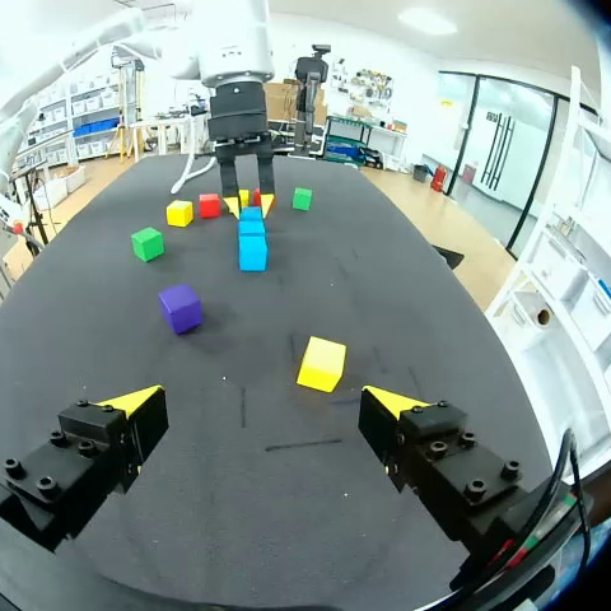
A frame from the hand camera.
<question>If the only one of the blue cube at (252, 245) and the yellow cube at (322, 363) left unmoved is the one nearest the lens, is the yellow cube at (322, 363) left unmoved?</question>
<answer>Yes.</answer>
<question>Would the yellow cube at (322, 363) lead if the yellow cube at (322, 363) and the blue cube at (252, 245) got reeled in toward the camera together?</question>
<answer>Yes.</answer>
<question>Which side edge of the image is the purple cube at (181, 304) not nearer to than the yellow cube at (322, 363), left or right?</question>
<answer>Right.</answer>
<question>If you're looking at the green cube at (147, 242) in the image and want to look at the blue cube at (252, 245) next, which way do you shift your gaze, right or left?</question>
<answer>Right.</answer>
<question>Suppose the purple cube at (181, 304) and a cup placed at the exact middle of the image trade positions. Which way does the purple cube at (181, 304) travel, left or right?</question>
<answer>Right.</answer>
<question>Putting the green cube at (147, 242) into the spot the blue cube at (252, 245) currently occupies means moving it which way in the image, left or right?</question>
<answer>Right.</answer>
